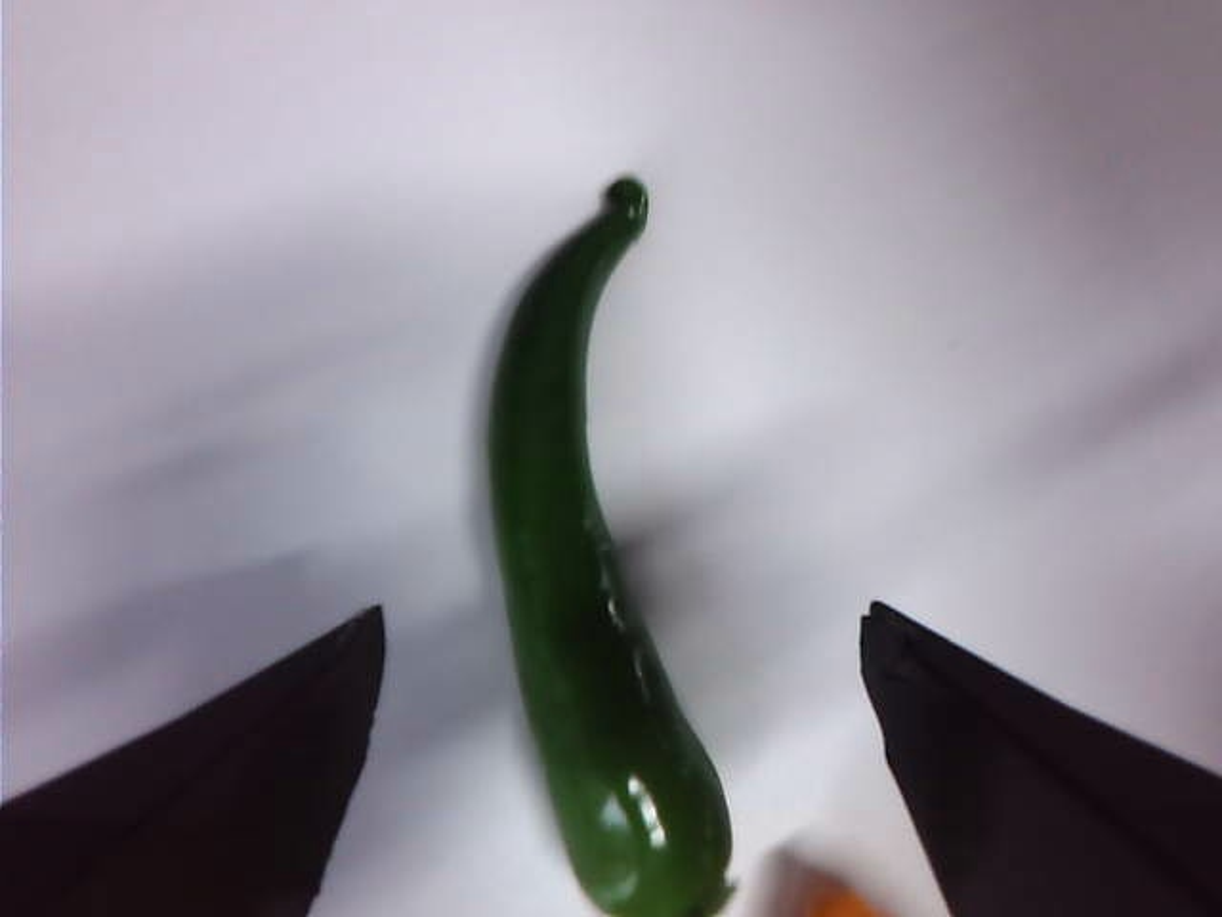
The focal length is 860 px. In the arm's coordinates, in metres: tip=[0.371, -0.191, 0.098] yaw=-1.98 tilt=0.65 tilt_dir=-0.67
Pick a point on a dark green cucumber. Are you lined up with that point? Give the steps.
Dark green cucumber: at (575, 595)
Where the gripper would land if it went straight down: (583, 650)
Offset right in the picture ≈ -0.002 m
Offset up in the picture ≈ 0.011 m
Picture right, in the arm's axes = (cos(yaw), sin(yaw)) = (cos(-1.98), sin(-1.98)) = (-0.398, -0.917)
Picture up, in the arm's axes = (-sin(yaw), cos(yaw)) = (0.917, -0.398)
Move = offset right × picture right + offset up × picture up = -0.002 × (-0.398, -0.917) + 0.011 × (0.917, -0.398) = (0.011, -0.003) m
Goal = tip + move = (0.371, -0.191) + (0.011, -0.003) = (0.382, -0.194) m
Length of the move = √(0.011² + (-0.003)²) = 0.011 m
Lined up (within 0.02 m)? 0.011 < 0.02, so yes
